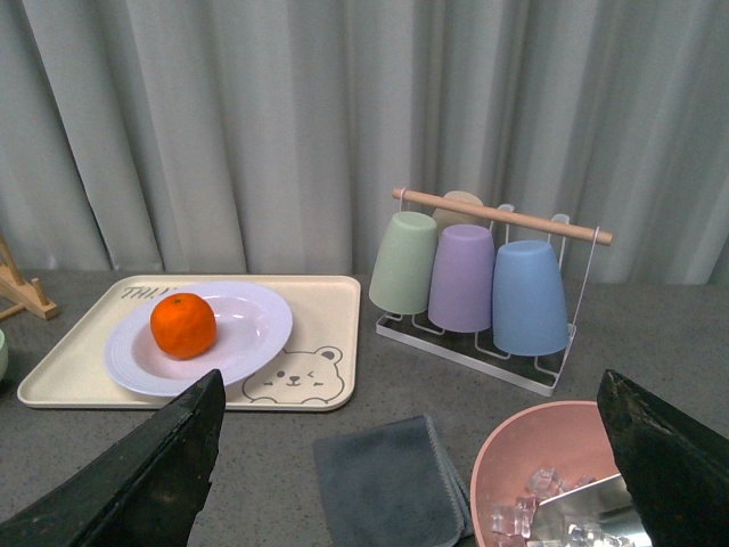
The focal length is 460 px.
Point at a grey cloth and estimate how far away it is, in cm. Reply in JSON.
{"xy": [393, 490], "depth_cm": 39.4}
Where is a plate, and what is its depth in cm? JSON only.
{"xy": [254, 318], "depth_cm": 62.3}
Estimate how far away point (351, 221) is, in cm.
72.1
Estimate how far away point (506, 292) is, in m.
0.465
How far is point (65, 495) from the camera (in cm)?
6.5
